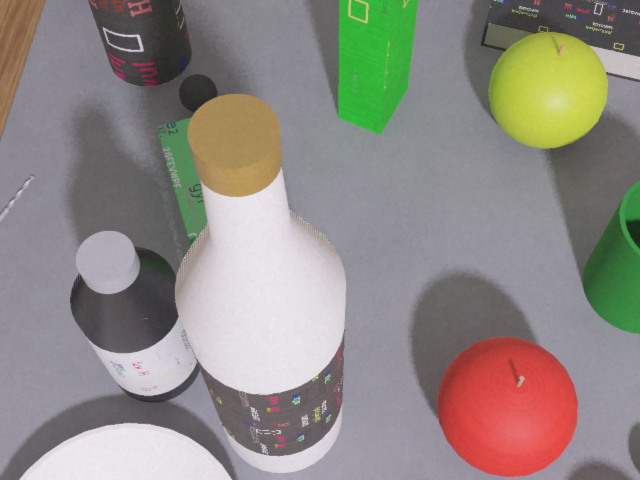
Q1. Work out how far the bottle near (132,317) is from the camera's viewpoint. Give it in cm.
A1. 45 cm

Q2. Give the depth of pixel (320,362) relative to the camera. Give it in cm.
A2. 38 cm

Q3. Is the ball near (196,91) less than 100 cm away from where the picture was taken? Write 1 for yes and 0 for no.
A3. 1

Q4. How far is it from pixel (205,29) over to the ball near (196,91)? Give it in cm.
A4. 9 cm

